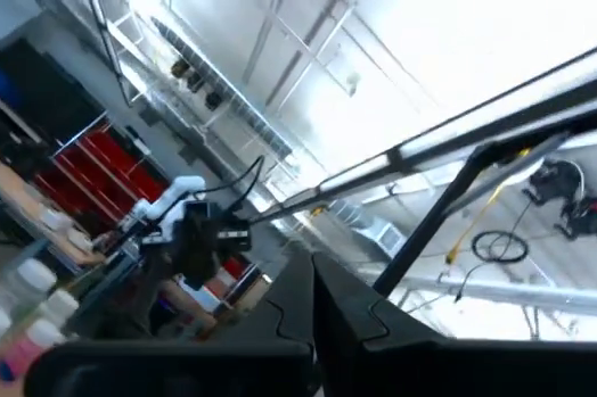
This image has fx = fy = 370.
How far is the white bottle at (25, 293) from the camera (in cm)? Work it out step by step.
Physical size ≈ 5.7 cm
Endpoints: (7, 275), (37, 304)
Apparent size = √((37 − 7)² + (304 − 275)²) = 42 px
Depth = focal length × physical size ÷ apparent size = 370 × 5.7 ÷ 42 = 50.2 cm
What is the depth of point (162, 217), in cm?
254.5
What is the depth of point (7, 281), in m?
0.503
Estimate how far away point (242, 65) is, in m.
4.024
